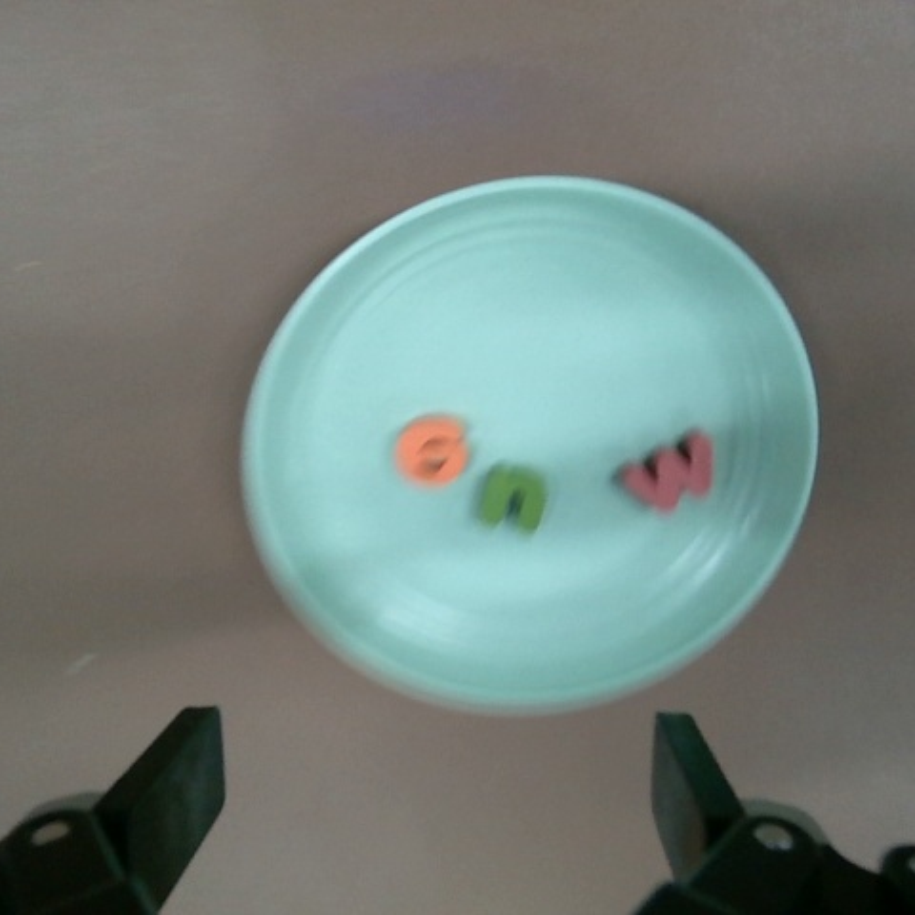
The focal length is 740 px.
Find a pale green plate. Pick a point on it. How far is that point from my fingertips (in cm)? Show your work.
Where the fingertips would meet: pixel (444, 729), depth ≈ 16.4 cm
Pale green plate: pixel (527, 248), depth ≈ 24.4 cm
Ahead = object depth - fingertip depth = 24.4 - 16.4 = 8.0 cm
Right of the fingertips ≈ 2.2 cm
Down from the fingertips ≈ -13.0 cm
Distance = sqrt(ahead^2 + right^2 + down^2) = sqrt(8.0^2 + 2.2^2 + (-13.0)^2) = 15.4 cm
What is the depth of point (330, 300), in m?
0.235
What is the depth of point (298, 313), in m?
0.230
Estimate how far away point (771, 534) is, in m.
0.277
